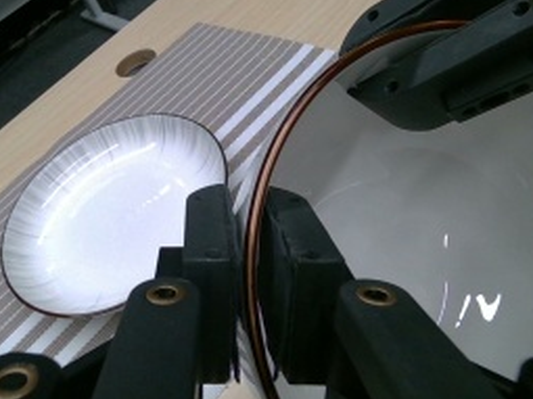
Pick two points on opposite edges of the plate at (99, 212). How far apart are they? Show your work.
True size ≈ 18.0 cm
Edge pixels: (20, 298), (195, 124)
Apparent size = √((195 - 20)² + (298 - 124)²) = 247 px
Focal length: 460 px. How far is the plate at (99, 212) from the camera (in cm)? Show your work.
Distance from the camera = focal length · true size / apparent size = 460 · 18.0 / 247 = 33.5 cm
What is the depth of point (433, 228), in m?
0.142
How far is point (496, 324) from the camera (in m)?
0.135
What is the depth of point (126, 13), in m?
2.112
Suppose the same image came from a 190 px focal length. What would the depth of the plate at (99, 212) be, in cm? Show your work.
Distance from the camera = focal length · true size / apparent size = 190 · 18.0 / 247 = 13.8 cm
